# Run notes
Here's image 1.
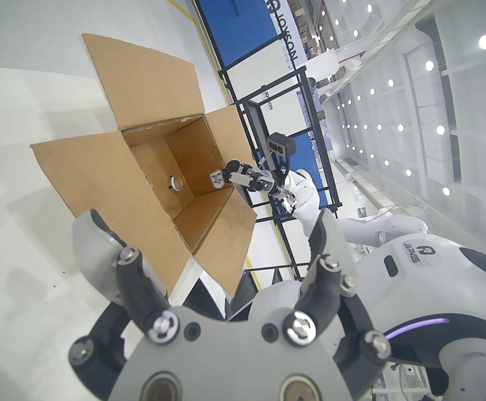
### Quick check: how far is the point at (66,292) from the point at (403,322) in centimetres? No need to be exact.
61

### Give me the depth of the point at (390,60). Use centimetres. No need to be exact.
364

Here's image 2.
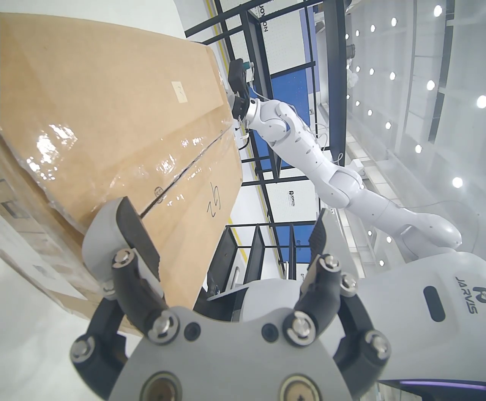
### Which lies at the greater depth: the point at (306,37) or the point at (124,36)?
point at (306,37)

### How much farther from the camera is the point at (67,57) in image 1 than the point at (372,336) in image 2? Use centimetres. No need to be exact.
88

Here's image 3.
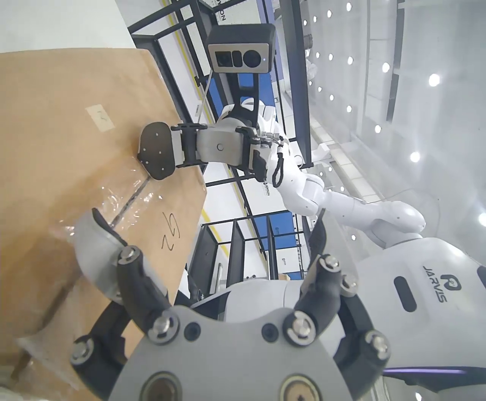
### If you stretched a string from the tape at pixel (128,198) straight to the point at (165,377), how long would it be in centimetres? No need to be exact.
15

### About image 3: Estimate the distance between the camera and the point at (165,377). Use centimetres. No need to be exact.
5

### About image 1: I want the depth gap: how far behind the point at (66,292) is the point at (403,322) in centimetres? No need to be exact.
6

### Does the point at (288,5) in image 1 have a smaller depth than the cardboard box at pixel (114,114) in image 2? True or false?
false

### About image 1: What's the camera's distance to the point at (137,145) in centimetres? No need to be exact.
46

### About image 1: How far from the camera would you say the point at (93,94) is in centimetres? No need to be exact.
38

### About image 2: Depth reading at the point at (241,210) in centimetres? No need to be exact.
266

